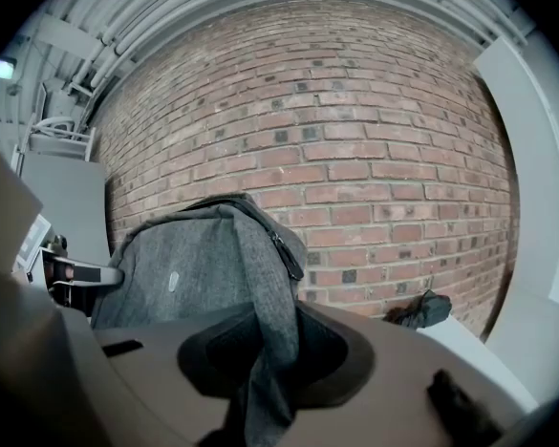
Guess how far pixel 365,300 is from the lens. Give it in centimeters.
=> 37 centimeters
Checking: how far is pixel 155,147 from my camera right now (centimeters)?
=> 48 centimeters
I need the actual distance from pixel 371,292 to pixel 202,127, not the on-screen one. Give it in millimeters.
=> 780 millimeters
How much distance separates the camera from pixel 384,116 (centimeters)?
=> 33 centimeters
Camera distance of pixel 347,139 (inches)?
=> 14 inches
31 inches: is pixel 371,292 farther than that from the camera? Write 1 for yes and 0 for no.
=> 0
